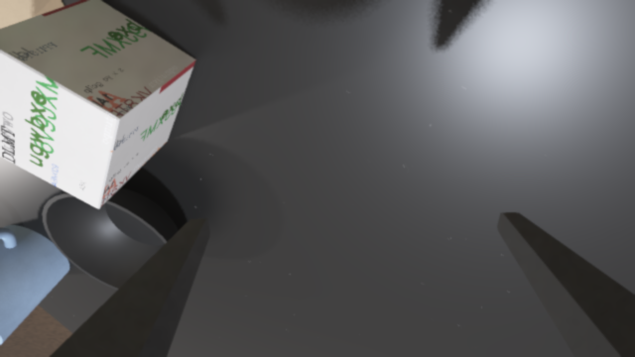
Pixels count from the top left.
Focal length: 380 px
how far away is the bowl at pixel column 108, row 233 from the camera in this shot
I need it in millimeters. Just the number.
345
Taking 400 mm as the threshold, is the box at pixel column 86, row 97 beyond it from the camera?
no
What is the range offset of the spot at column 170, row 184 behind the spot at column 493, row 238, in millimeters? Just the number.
42
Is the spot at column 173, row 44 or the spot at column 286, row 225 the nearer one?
spot at column 173, row 44
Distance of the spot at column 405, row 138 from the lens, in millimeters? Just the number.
229
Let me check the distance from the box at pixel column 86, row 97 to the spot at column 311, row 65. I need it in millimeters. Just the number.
112
